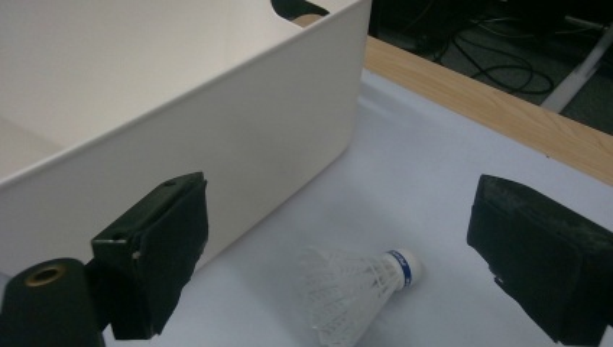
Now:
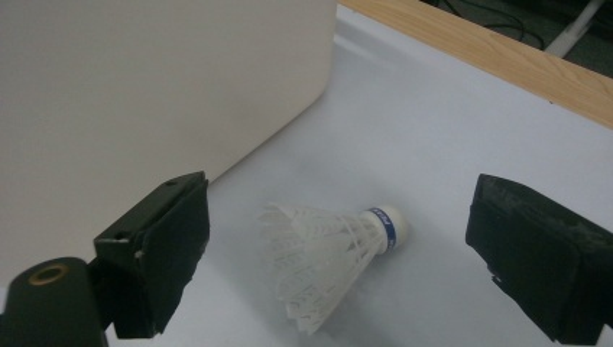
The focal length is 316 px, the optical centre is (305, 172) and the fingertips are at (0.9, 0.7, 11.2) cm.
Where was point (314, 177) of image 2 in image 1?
[340, 223]
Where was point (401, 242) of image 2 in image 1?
[416, 280]
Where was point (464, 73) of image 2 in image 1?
[469, 129]
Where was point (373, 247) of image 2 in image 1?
[392, 284]
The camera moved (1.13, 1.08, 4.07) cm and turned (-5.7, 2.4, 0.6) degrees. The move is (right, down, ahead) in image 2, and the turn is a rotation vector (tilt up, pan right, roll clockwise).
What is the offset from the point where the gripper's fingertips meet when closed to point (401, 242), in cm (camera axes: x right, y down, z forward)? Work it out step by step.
Match in image 1: (416, 280)
Lens distortion: small
Without the rotation = (416, 280) rotated by (5.7, -2.4, -0.6) degrees = (399, 244)
Disparity in x = 399 - 401 = -2 px, too small to triangulate
Estimated depth ≈ 17.9 cm
Right of the camera = (x - centre x) × depth / focal length = (401 - 305) × 17.9 / 316 = 5.4 cm
Down from the camera = (y - centre y) × depth / focal length = (242 - 172) × 17.9 / 316 = 4.0 cm
Offset = (right, down, depth) - fingertips = (5.4, 4.0, 17.9) - (0.9, 0.7, 11.2) = (4.5, 3.3, 6.7) cm
Between the fingers? no
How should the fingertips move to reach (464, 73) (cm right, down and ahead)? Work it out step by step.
Match in image 1: (469, 129)
Lens distortion: small
Without the rotation = (469, 129) rotated by (5.7, -2.4, -0.6) degrees = (455, 96)
Disparity in y = 96 - 73 = 23 px
Pixels from centre = 96 - 172 = -76 px
Depth = (focal length × move down - pixels from centre × move ahead) / disparity = (316 × 1.08 - (-76) × 4.07) / 23 = (341.28 - (-309.32)) / 23 = 650.6 / 23 = 28.3 cm
Right of the camera ≈ 14.4 cm
Down from the camera ≈ -9.0 cm
Offset = (right, down, depth) - fingertips = (14.4, -9.0, 28.3) - (0.9, 0.7, 11.2) = (13.5, -9.7, 17.1) cm
Between the fingers? no
